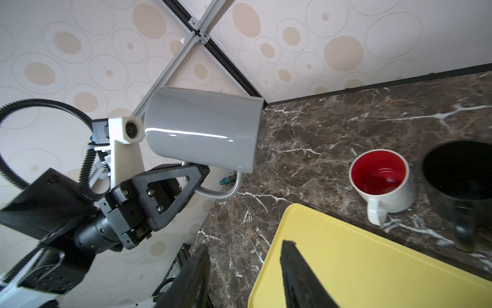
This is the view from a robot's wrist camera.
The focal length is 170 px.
Compared with the handle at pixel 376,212, does the wide grey mug at pixel 202,126 have more room between it and the photo's top edge?
=> No.
Which side edge, left or right, could the red-lined mug at pixel 381,179 reach only after the longer sideways trip?
=> Left.
If the image were wrongly displayed as its mirror image, which way would one look from the red-lined mug at pixel 381,179 to find the wide grey mug at pixel 202,126, right or left?
=> Right.
If a banner gradually covered the image from the bottom up, which of the wide grey mug at pixel 202,126 or the handle would be hidden first?
=> The handle.
Assuming they are the same real size, which would fill less of this camera's frame, the handle or the wide grey mug at pixel 202,126?
=> The handle.
To hold on to the handle for as long as possible while panning, which way should the camera go, right or left?
=> Right.
